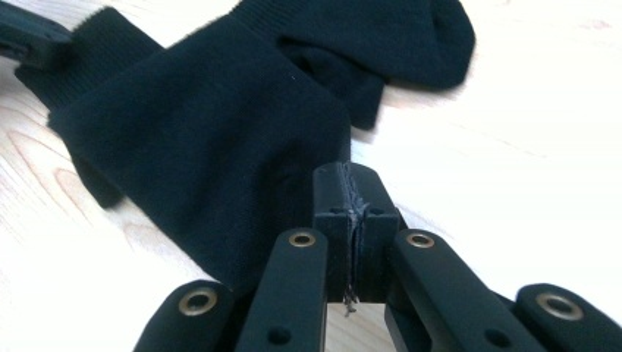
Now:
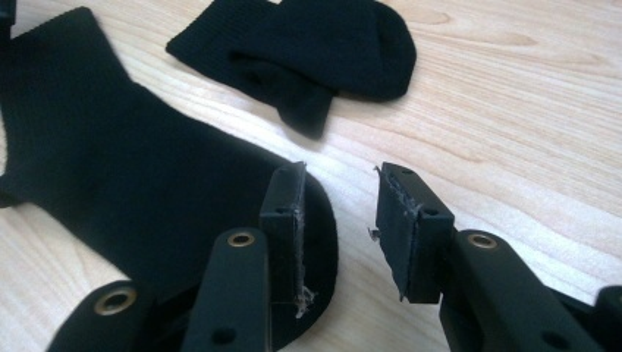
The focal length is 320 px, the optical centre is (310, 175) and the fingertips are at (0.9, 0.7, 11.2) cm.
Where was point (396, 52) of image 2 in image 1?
[453, 37]
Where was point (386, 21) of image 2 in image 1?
[441, 4]
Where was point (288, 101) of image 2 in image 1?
[339, 90]
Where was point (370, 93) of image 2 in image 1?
[425, 81]
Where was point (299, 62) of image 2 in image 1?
[352, 48]
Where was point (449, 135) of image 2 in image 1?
[505, 127]
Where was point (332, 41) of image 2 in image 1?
[384, 26]
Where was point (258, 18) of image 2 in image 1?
[304, 1]
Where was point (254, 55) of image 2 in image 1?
[304, 40]
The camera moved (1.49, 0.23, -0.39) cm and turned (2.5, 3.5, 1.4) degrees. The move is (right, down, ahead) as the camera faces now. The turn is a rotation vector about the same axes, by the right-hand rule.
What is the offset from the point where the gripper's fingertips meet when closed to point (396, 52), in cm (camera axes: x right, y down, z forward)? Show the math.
Match in image 1: (453, 37)
Lens distortion: small
Corrected for the turn = (453, 37) rotated by (-2.5, -3.5, -1.4) degrees = (425, 53)
Shift in x = 425 - 396 = 29 px
Pixels from centre = 425 - 310 = 115 px
Depth = (focal length × move right - pixels from centre × move ahead) / shift = (320 × 1.49 - 115 × (-0.39)) / 29 = (476.8 - (-44.85)) / 29 = 521.65 / 29 = 18.0 cm
Right of the camera = (x - centre x) × depth / focal length = (396 - 310) × 18.0 / 320 = 4.8 cm
Down from the camera = (y - centre y) × depth / focal length = (52 - 175) × 18.0 / 320 = -6.9 cm
From the fingertips = (right, down, depth) - fingertips = (4.8, -6.9, 18.0) - (0.9, 0.7, 11.2) = (3.9, -7.6, 6.8) cm
If I closed now, would that point be between the fingertips? no
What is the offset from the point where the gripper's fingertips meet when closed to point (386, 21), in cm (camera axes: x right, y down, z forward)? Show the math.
Match in image 1: (441, 4)
Lens distortion: small
Corrected for the turn = (441, 4) rotated by (-2.5, -3.5, -1.4) degrees = (412, 22)
Shift in x = 412 - 386 = 26 px
Pixels from centre = 412 - 310 = 102 px
Depth = (focal length × move right - pixels from centre × move ahead) / shift = (320 × 1.49 - 102 × (-0.39)) / 26 = (476.8 - (-39.78)) / 26 = 516.58 / 26 = 19.9 cm
Right of the camera = (x - centre x) × depth / focal length = (386 - 310) × 19.9 / 320 = 4.7 cm
Down from the camera = (y - centre y) × depth / focal length = (21 - 175) × 19.9 / 320 = -9.6 cm
From the fingertips = (right, down, depth) - fingertips = (4.7, -9.6, 19.9) - (0.9, 0.7, 11.2) = (3.8, -10.3, 8.7) cm
If I closed now, would that point be between the fingertips? no
